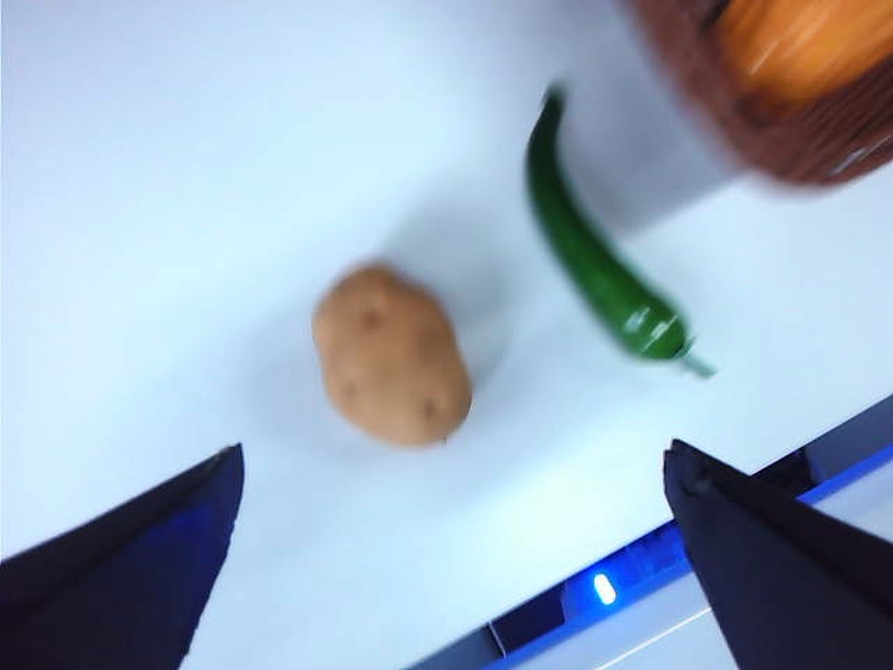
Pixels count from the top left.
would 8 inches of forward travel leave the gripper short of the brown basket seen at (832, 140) No.
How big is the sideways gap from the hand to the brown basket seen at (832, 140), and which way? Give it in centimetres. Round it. 15 centimetres right, approximately.
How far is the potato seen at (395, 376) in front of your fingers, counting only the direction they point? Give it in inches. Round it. Around 5 inches forward.
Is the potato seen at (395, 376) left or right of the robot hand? Should be left.
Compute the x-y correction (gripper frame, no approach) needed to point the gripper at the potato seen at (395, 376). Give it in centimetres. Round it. Move 3 centimetres left and 4 centimetres down.
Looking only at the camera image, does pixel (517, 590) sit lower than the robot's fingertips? Yes.
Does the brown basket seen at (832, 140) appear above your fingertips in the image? Yes.
